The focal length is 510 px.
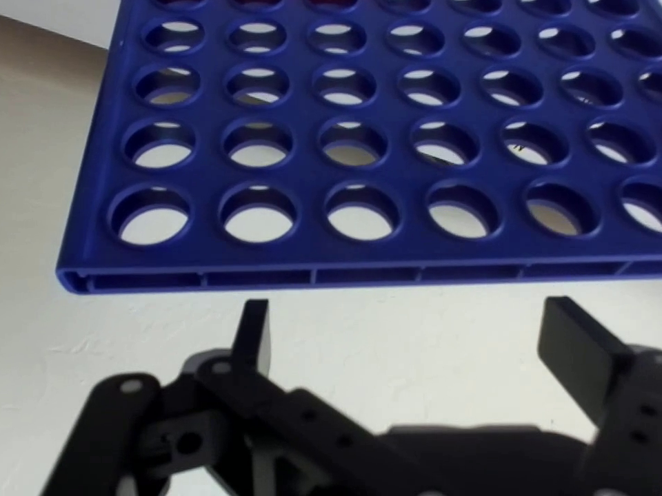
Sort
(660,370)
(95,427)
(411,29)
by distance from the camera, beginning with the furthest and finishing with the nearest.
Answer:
(411,29), (660,370), (95,427)

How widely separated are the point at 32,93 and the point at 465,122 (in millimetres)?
318

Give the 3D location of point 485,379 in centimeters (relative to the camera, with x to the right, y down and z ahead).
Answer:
(13.8, 11.8, 45.7)

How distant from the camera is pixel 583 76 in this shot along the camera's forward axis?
226 mm

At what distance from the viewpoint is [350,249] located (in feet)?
0.54

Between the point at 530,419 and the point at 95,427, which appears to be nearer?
the point at 95,427

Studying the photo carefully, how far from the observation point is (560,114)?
8.29 inches

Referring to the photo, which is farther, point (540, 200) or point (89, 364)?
point (89, 364)

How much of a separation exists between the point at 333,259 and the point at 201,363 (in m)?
0.06

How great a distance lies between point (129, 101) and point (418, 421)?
1.055 ft

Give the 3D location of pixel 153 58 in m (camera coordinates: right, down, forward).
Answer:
(-0.073, -0.078, 0.207)

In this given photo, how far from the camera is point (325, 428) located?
0.287ft

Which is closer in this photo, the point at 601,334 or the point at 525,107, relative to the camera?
the point at 601,334

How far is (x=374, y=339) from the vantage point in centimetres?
41.5

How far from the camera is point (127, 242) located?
155 mm

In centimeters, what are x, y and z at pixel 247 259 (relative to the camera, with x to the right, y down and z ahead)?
(-2.6, 0.4, 15.9)

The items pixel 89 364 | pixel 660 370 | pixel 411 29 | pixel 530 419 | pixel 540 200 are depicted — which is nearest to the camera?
pixel 660 370

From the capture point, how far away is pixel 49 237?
0.32 meters

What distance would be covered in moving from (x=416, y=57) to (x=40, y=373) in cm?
26.2

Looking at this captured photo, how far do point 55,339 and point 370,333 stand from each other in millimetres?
230

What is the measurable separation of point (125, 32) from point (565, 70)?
0.19 meters

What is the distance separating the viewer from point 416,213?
0.582 feet

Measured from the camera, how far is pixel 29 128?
1.142 feet
